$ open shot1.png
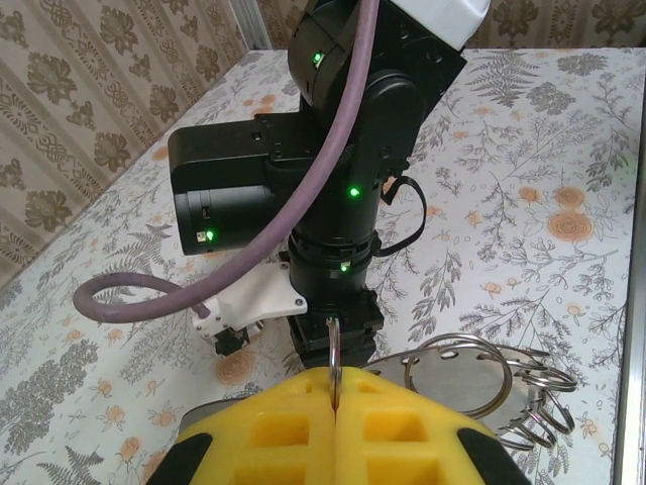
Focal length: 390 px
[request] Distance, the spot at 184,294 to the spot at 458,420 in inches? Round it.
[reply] ~4 inches
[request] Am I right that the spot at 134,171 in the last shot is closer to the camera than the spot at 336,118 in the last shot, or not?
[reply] no
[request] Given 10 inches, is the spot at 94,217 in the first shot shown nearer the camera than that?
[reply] no
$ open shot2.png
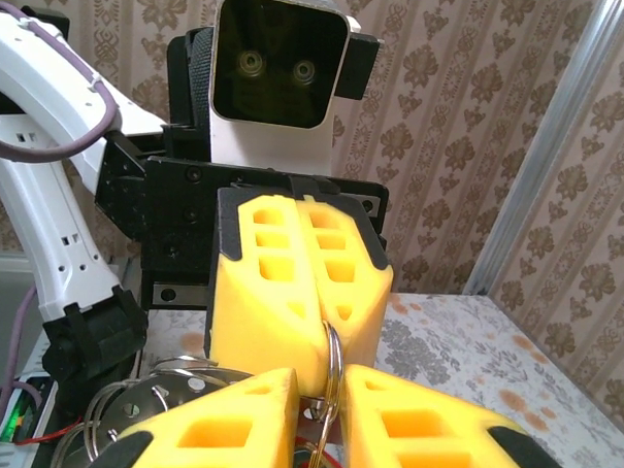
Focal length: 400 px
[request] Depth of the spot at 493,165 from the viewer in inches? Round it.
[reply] ~32 inches
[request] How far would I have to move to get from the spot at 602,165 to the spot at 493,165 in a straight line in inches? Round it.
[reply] ~7 inches
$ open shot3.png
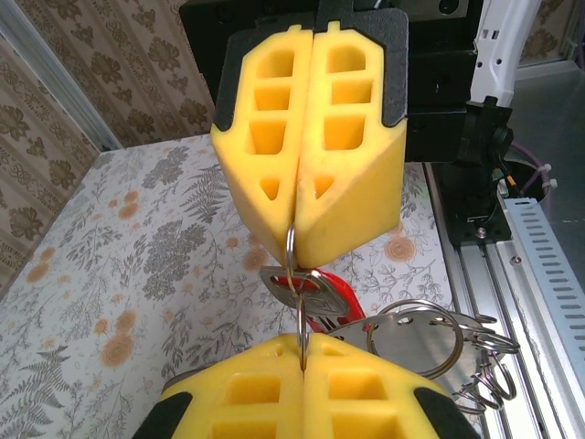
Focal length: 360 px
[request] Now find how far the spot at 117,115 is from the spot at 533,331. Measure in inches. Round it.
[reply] ~36 inches
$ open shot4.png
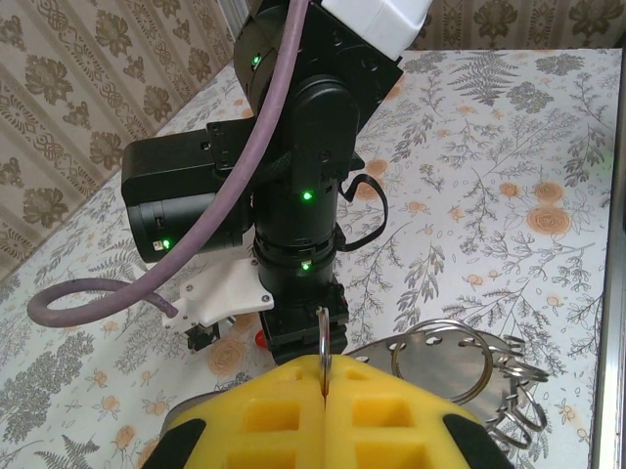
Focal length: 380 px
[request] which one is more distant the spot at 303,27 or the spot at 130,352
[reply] the spot at 130,352
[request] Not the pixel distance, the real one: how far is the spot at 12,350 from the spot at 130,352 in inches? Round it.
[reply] ~7 inches
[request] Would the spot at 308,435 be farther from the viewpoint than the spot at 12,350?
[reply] no
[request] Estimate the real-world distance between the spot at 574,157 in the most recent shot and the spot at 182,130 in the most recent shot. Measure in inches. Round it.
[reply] ~24 inches
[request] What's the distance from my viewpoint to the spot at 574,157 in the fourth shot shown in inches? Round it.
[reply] ~17 inches
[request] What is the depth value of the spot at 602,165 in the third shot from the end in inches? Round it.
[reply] ~28 inches
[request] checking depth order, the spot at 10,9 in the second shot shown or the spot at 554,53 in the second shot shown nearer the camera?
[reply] the spot at 10,9 in the second shot shown
